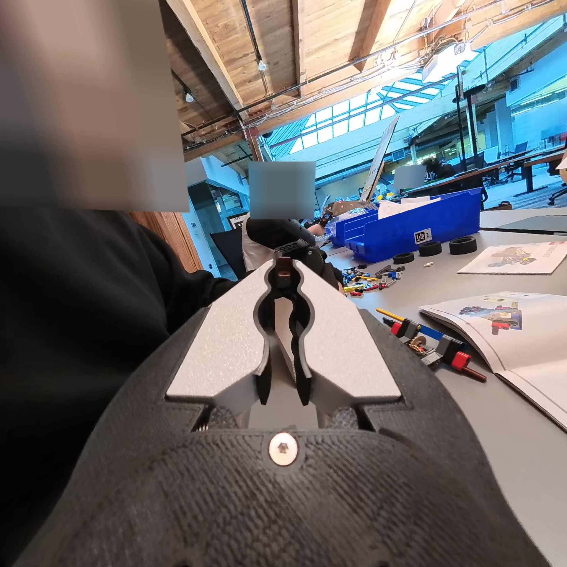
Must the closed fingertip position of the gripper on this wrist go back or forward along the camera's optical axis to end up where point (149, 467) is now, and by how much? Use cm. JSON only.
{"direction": "back", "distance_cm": 10.6}

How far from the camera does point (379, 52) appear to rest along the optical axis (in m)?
3.850

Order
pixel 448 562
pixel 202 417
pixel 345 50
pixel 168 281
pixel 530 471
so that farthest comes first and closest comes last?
pixel 345 50, pixel 168 281, pixel 530 471, pixel 202 417, pixel 448 562

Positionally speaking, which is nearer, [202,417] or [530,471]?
[202,417]

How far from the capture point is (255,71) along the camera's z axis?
13.109 ft

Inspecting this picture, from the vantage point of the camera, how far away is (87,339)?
0.235 metres

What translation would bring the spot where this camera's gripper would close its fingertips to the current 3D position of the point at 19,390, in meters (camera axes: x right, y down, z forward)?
(-0.196, 0.094, 0.024)

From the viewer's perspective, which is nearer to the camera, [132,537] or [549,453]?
[132,537]

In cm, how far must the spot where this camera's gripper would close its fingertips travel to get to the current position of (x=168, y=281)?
32.1

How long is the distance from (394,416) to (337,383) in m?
0.015

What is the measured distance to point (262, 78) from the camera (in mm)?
4020

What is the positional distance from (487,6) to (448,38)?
1.871 feet

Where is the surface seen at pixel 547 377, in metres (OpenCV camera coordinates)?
(0.185, 0.066, 0.167)

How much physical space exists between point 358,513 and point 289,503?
0.040 ft

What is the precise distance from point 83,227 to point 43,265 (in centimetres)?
7.5

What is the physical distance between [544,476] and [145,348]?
1.119 feet

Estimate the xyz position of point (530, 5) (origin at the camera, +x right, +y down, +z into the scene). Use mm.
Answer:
(3953, -4449, 3806)

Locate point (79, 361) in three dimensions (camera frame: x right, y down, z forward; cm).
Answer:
(-19.1, 7.3, 22.2)

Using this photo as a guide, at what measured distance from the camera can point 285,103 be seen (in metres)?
4.699

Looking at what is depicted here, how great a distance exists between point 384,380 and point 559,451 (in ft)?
0.488

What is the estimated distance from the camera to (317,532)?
39 millimetres

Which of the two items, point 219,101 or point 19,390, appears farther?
point 219,101

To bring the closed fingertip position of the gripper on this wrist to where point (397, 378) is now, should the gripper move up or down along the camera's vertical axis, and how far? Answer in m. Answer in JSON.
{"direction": "down", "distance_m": 0.042}

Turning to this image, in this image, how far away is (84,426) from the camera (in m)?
0.201

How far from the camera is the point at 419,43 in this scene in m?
4.321

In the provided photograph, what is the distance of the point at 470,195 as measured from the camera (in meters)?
0.551

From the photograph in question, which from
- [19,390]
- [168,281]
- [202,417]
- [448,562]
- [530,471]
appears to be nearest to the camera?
[448,562]
